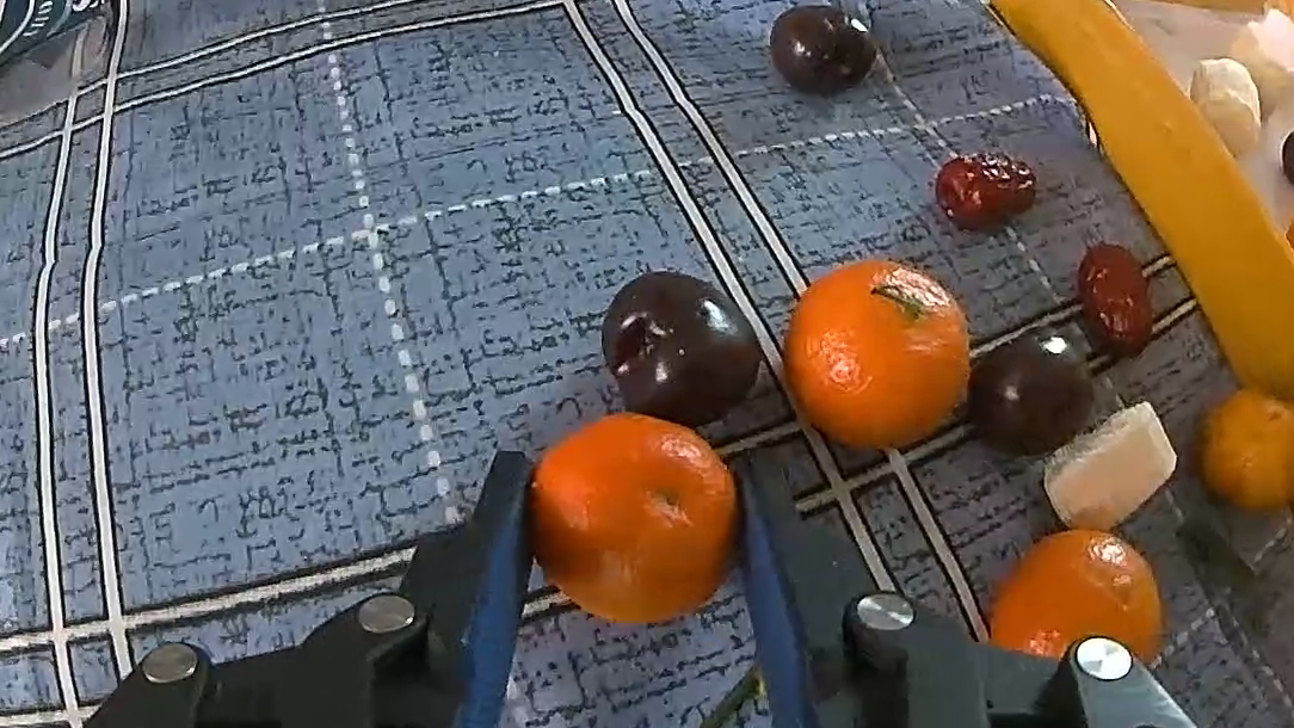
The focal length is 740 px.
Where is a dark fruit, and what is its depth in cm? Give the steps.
Location: (682, 352)
Endpoints: (648, 272), (710, 422)
Size in pixels = √((710 - 648)² + (422 - 272)²) = 162 px
Actual size ≈ 3.0 cm
Distance from the camera = focal length · actual size / size in pixels = 740 · 3.0 / 162 = 13.7 cm
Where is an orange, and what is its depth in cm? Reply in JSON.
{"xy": [880, 341], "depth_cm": 12.3}
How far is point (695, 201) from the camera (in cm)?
17.3
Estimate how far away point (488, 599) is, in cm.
8.4
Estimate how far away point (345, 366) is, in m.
0.138
